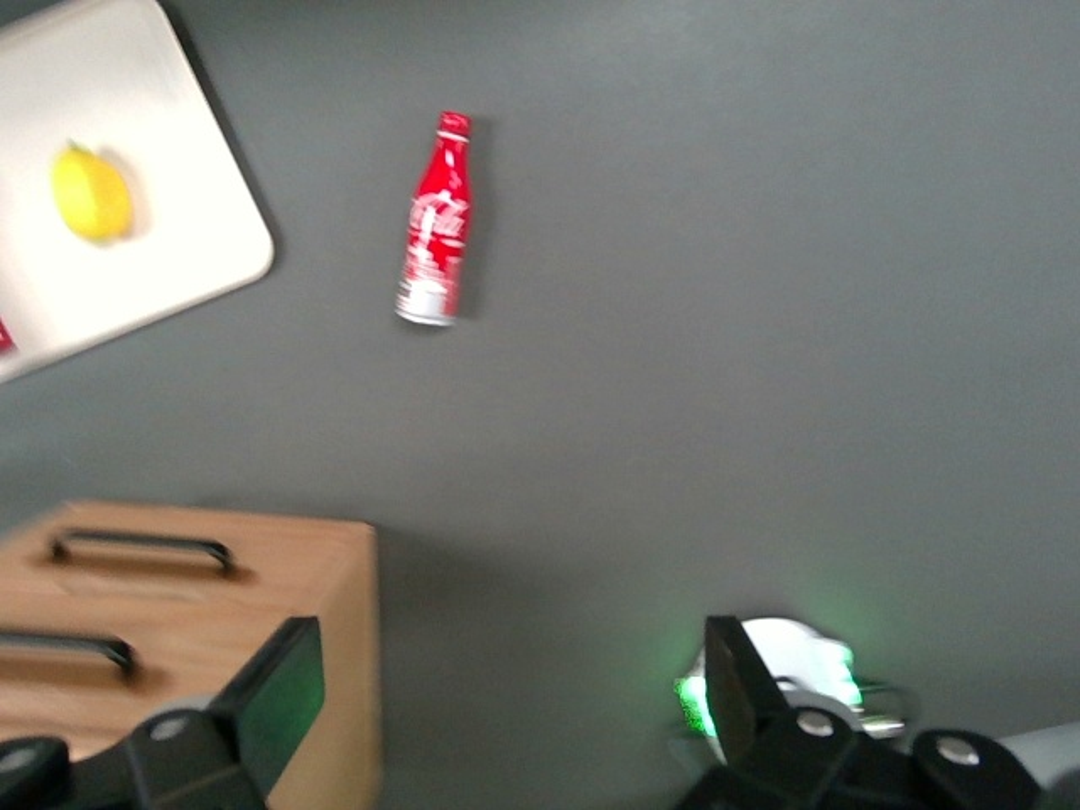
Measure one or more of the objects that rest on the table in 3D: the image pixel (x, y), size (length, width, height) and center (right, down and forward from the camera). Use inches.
1. red coca-cola bottle: [439, 216], [7.3, 2.1, 1.6], [-3.6, -6.7, 23.7] in

